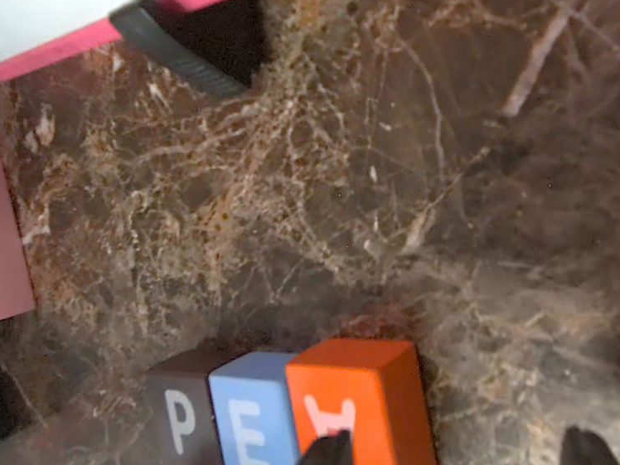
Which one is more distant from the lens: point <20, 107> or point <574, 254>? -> Point <20, 107>.
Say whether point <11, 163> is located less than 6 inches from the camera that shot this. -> No.
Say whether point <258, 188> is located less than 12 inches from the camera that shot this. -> Yes.
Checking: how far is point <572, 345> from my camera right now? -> About 4.2 inches.
